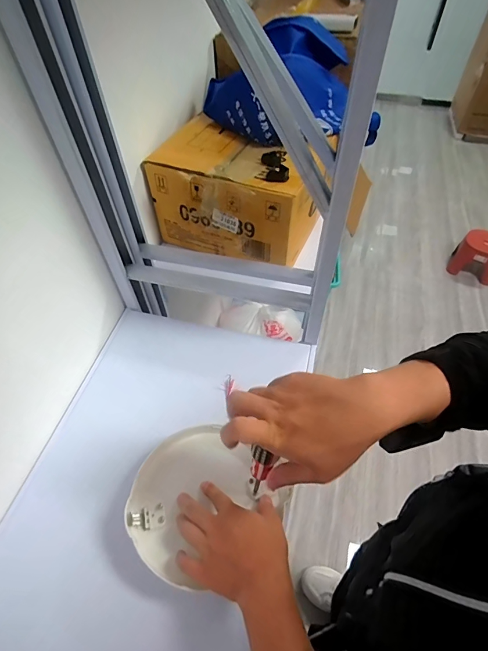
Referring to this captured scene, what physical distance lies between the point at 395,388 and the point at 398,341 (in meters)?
1.79

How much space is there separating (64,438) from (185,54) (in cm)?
82.6

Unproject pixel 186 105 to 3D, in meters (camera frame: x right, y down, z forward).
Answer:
(-0.147, -0.558, 0.917)

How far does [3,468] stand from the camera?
64.7 cm

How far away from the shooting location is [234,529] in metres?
0.42

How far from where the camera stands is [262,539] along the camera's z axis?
40.3 centimetres

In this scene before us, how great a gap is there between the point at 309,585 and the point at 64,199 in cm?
137.7

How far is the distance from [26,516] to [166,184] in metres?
0.65

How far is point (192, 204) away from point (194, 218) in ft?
0.12

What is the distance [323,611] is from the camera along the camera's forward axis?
1.20 metres

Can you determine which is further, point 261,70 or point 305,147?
point 305,147

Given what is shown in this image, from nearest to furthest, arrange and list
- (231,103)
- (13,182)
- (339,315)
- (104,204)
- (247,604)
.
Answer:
1. (247,604)
2. (13,182)
3. (104,204)
4. (231,103)
5. (339,315)

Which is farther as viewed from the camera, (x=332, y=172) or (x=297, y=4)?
(x=297, y=4)

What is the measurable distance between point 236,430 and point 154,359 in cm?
38.6

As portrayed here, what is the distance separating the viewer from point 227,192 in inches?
27.31

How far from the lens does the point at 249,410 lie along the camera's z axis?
0.36 m

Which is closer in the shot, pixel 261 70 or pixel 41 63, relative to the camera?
pixel 261 70

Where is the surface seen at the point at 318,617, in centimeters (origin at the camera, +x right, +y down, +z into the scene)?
(23.9, 94.2, 116.7)

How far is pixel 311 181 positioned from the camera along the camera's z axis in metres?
0.46

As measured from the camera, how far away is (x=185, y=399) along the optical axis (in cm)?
65.6

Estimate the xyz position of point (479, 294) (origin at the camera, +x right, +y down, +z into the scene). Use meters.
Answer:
(1.347, -0.174, 2.066)

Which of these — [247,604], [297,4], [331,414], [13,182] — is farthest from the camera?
[297,4]

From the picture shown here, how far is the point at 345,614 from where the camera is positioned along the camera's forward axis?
0.55 metres
